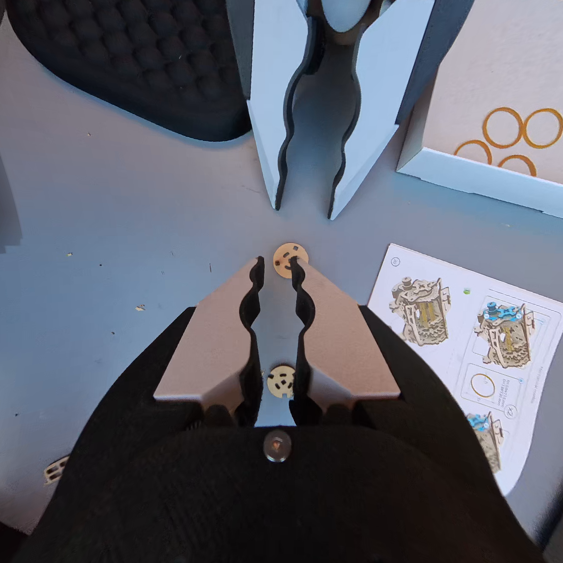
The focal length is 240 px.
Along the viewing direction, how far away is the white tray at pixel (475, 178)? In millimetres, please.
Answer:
153
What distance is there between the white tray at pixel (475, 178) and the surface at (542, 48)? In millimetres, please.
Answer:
115
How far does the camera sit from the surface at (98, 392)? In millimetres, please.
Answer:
179
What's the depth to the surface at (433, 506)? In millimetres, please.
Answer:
42
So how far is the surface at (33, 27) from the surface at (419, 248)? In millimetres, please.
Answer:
295
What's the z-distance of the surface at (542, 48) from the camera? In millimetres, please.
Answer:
167
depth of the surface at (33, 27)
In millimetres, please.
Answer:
150
